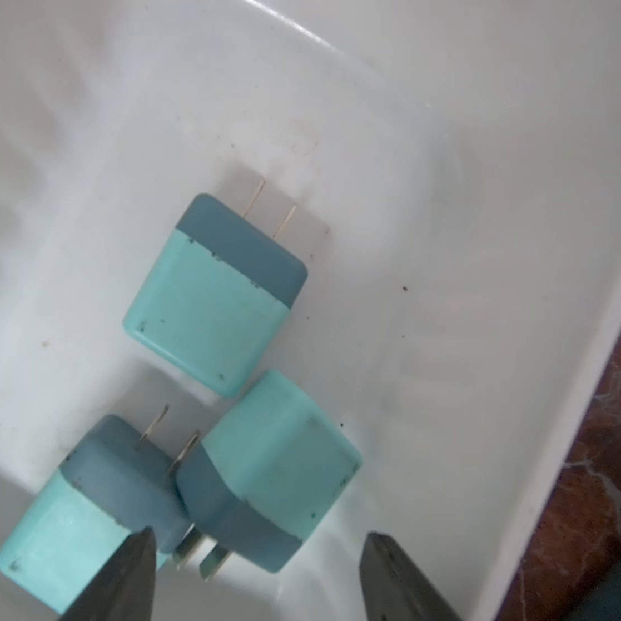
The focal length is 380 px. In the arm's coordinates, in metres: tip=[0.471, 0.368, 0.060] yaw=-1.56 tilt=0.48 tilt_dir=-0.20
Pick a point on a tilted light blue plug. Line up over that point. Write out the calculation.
Tilted light blue plug: pixel (275, 461)
Spot straight below the gripper: (251, 515)
Offset right in the picture ≈ 0.007 m
Offset up in the picture ≈ 0.015 m
Picture right, in the arm's axes = (cos(yaw), sin(yaw)) = (cos(-1.56), sin(-1.56)) = (0.011, -1.000)
Picture up, in the arm's axes = (-sin(yaw), cos(yaw)) = (1.000, 0.011)
Move = offset right × picture right + offset up × picture up = 0.007 × (0.011, -1.000) + 0.015 × (1.000, 0.011) = (0.015, -0.007) m
Goal = tip + move = (0.471, 0.368) + (0.015, -0.007) = (0.486, 0.361) m
Distance to move = √(0.015² + (-0.007)²) = 0.017 m
Lined up to begin with (within 0.02 m)? 0.017 < 0.02, so yes
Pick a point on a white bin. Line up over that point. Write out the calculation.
White bin: pixel (572, 191)
Spot straight below the gripper: (251, 515)
Offset right in the picture ≈ 0.085 m
Offset up in the picture ≈ 0.088 m
Picture right, in the arm's axes = (cos(yaw), sin(yaw)) = (cos(-1.56), sin(-1.56)) = (0.011, -1.000)
Picture up, in the arm's axes = (-sin(yaw), cos(yaw)) = (1.000, 0.011)
Move = offset right × picture right + offset up × picture up = 0.085 × (0.011, -1.000) + 0.088 × (1.000, 0.011) = (0.089, -0.084) m
Goal = tip + move = (0.471, 0.368) + (0.089, -0.084) = (0.560, 0.284) m
Distance to move = √(0.089² + (-0.084)²) = 0.122 m
Lined up to begin with (within 0.02 m)? 0.122 ≥ 0.02, so no
